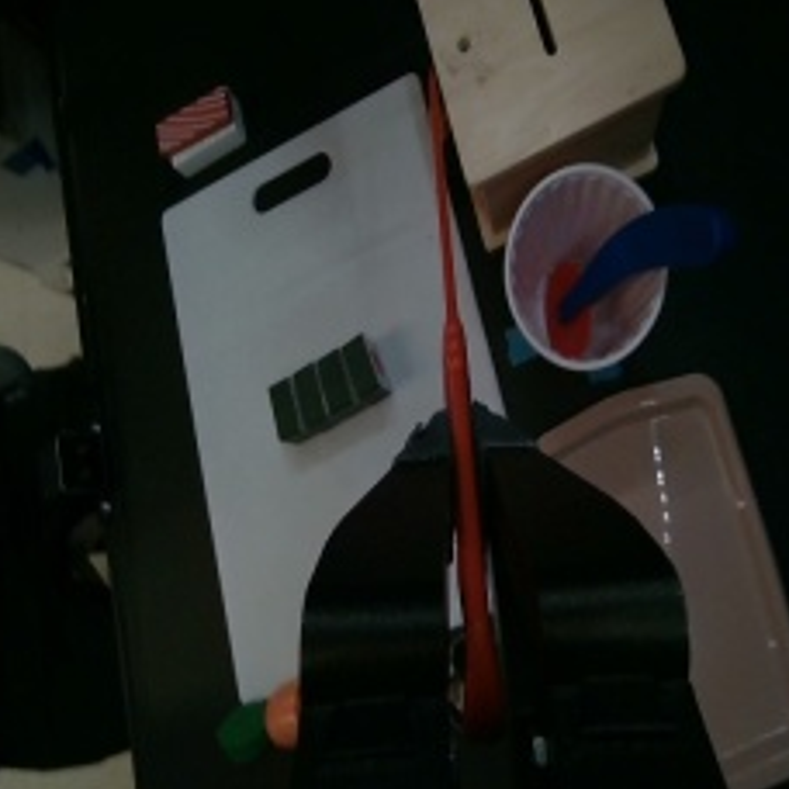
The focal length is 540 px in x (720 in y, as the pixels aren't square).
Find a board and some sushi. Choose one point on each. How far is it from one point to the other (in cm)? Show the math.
Board: pixel (302, 261), depth ≈ 50.9 cm
Sushi: pixel (333, 392), depth ≈ 44.4 cm
Gap across the image ≈ 10.0 cm
Depth gap = 50.9 - 44.4 = 6.5 cm
Distance = √(gap across the image² + depth gap²) = √(10.0² + 6.5²) = 11.9 cm
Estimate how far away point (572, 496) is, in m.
0.094
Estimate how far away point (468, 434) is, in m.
0.123
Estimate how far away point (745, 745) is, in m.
0.382
